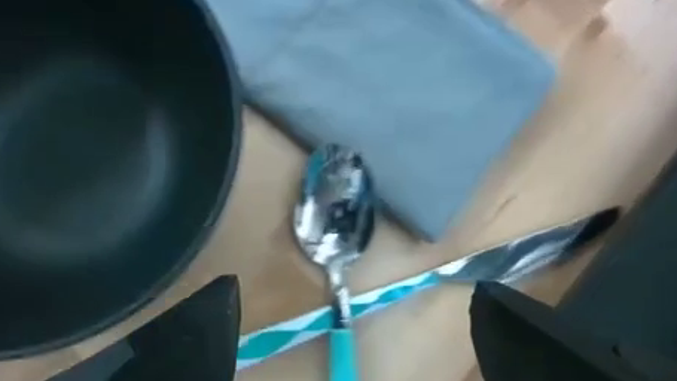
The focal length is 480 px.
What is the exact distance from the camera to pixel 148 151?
216 mm

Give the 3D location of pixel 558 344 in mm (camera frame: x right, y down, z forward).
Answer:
(33, 24, 74)

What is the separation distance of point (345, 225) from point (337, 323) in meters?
0.045

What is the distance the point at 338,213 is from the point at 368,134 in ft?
0.144

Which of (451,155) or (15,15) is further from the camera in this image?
(451,155)

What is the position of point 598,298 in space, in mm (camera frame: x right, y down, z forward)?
(133, 56, 251)

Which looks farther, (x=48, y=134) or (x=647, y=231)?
(x=647, y=231)

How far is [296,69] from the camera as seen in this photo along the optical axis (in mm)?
244

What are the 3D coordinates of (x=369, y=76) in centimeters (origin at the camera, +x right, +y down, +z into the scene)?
(1.5, -5.8, 25.0)

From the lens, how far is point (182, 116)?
0.204m

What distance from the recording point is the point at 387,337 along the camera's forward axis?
22.9 cm

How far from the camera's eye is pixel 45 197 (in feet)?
0.683

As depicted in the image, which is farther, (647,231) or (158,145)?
(647,231)

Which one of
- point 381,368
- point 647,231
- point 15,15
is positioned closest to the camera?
point 15,15

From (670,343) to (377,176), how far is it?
0.178 m

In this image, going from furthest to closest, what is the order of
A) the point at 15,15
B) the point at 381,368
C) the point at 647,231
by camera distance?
the point at 647,231 → the point at 381,368 → the point at 15,15

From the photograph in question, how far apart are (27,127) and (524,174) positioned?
24.1 centimetres

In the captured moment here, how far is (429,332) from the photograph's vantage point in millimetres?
233

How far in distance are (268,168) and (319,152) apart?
0.095ft

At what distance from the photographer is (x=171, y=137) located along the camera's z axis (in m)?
0.212

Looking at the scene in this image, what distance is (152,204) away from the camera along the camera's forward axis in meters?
0.211

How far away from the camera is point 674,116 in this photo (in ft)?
0.921

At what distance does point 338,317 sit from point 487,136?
115 mm
